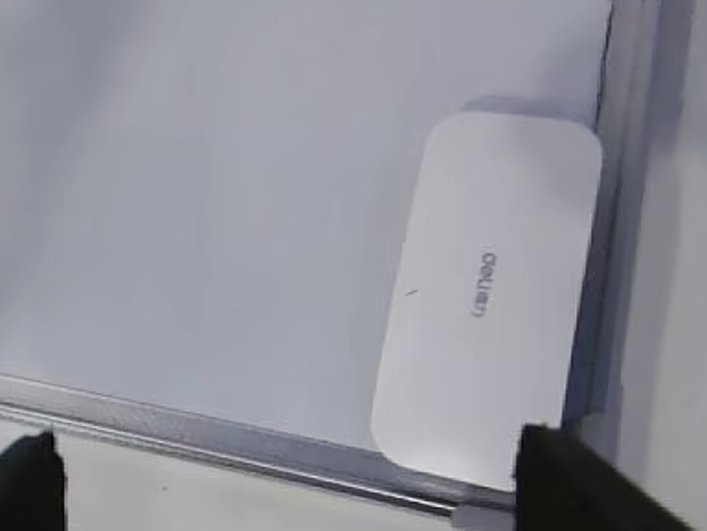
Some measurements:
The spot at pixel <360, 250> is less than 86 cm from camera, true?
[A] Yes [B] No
[A] Yes
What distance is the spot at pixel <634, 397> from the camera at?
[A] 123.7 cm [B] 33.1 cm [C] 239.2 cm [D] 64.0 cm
[B] 33.1 cm
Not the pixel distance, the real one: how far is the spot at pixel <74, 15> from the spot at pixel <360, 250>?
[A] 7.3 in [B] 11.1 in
[A] 7.3 in
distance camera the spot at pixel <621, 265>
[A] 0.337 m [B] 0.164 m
[A] 0.337 m
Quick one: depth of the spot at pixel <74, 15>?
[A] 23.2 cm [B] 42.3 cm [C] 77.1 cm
[B] 42.3 cm
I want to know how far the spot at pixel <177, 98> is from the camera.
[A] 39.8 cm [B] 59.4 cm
[A] 39.8 cm
